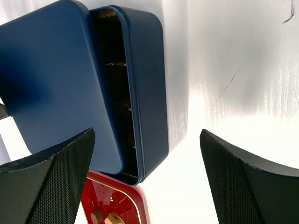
Measured from the camera, the blue box located at (149, 84) sits behind the spot at (265, 178) by 112 millimetres.
Measured from the camera, the spot at (269, 60) sits behind the spot at (9, 164) by 69 millimetres.
Measured from the camera, the spot at (147, 212) sits behind the spot at (238, 129) by 122 millimetres.
Measured from the camera, the spot at (172, 43) sits behind the spot at (255, 56) by 36 millimetres.
Taking depth into account, the blue box located at (149, 84) and the spot at (255, 56) are 94 millimetres apart.
